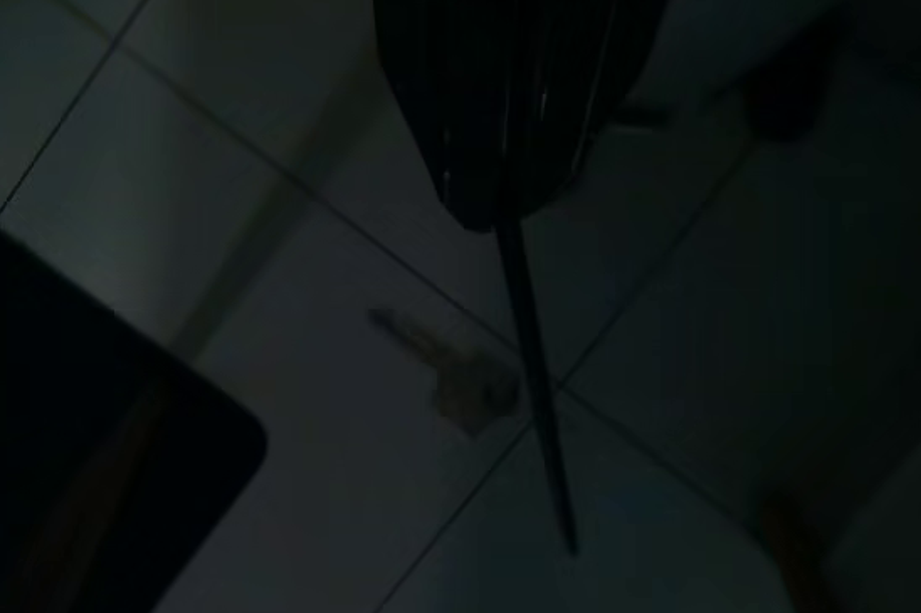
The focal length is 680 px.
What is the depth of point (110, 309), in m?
0.761
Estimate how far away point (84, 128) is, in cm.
77.0
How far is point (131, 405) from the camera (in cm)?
76.8
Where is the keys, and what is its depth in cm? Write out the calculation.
Location: (463, 383)
Edge pixels: (370, 321), (509, 413)
Size in the image = sqrt((509 - 370)^2 + (413 - 321)^2) = 167 px
Real size ≈ 18.1 cm
Distance from the camera = focal length * real size / size in the image = 680 * 18.1 / 167 = 73.7 cm
